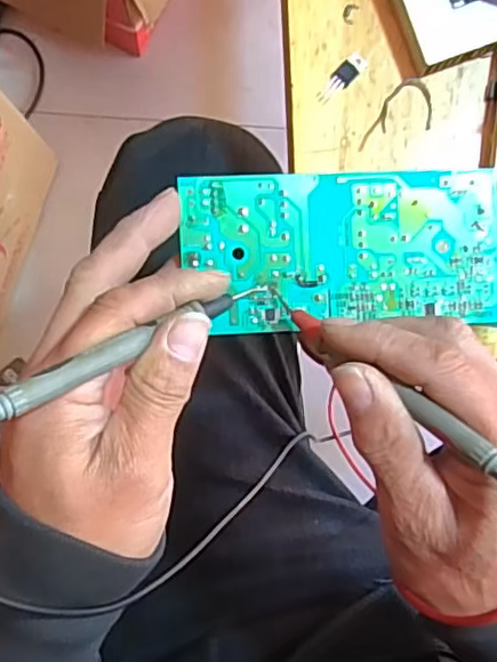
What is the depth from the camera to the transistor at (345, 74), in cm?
34.5
